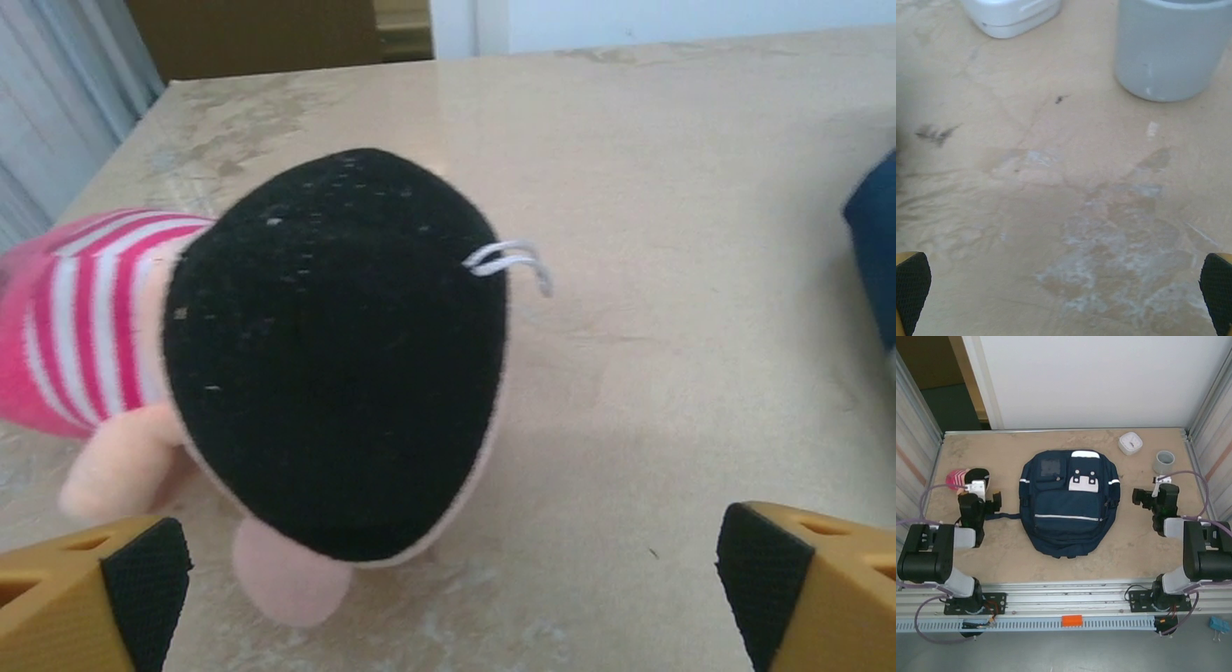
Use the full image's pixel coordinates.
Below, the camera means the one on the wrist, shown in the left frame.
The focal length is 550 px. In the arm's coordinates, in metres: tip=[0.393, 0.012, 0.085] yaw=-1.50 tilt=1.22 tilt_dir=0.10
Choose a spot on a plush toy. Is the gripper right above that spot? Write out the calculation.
Plush toy: pixel (335, 350)
Going straight down, the gripper lands at: (476, 651)
Gap right in the picture ≈ -0.026 m
Gap up in the picture ≈ 0.043 m
Picture right, in the arm's axes = (cos(yaw), sin(yaw)) = (cos(-1.50), sin(-1.50)) = (0.071, -0.997)
Picture up, in the arm's axes = (-sin(yaw), cos(yaw)) = (0.997, 0.071)
Move = gap right * picture right + gap up * picture up = -0.026 * (0.071, -0.997) + 0.043 * (0.997, 0.071) = (0.041, 0.029) m
Target = tip + move = (0.393, 0.012) + (0.041, 0.029) = (0.434, 0.041) m
Distance to move = sqrt(0.041^2 + 0.029^2) = 0.050 m
Lined up (within 0.02 m)? 0.050 >= 0.02, so no
